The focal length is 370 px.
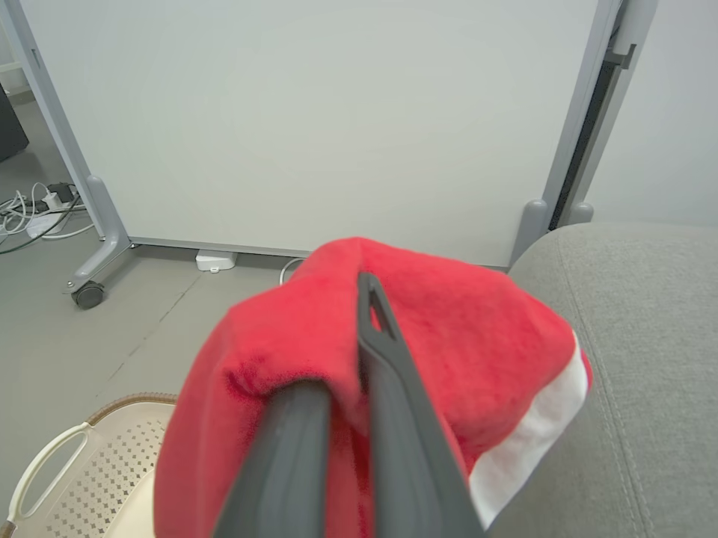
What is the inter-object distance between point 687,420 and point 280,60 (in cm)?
66.7

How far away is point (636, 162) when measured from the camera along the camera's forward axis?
0.601 m

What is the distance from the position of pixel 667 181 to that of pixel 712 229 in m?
0.267

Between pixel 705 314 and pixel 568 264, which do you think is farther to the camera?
pixel 568 264

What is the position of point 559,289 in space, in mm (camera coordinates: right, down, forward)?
(193, 20, 351)

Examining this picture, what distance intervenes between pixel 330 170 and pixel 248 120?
174 millimetres

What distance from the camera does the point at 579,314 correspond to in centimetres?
31.3

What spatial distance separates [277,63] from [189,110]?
0.662 feet

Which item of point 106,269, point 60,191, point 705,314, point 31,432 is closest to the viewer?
point 705,314

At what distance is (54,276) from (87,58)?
0.556 meters

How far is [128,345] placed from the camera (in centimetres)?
71.5

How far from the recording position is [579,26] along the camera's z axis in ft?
1.645

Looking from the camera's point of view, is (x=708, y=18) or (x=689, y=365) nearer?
(x=689, y=365)

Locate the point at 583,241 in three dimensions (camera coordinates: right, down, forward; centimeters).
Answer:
(24.0, -2.9, 39.0)

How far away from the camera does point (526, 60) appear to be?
0.538 m

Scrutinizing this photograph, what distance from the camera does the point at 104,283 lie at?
2.854ft

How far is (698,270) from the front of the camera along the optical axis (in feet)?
1.038

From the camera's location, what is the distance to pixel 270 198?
0.761 meters

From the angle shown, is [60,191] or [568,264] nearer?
[568,264]

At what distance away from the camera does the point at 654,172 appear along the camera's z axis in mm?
604

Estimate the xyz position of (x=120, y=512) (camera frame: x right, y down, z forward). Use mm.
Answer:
(-316, 322, 461)

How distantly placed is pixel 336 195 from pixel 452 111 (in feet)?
0.872

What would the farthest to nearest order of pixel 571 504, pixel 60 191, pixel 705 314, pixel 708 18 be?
pixel 60 191
pixel 708 18
pixel 705 314
pixel 571 504
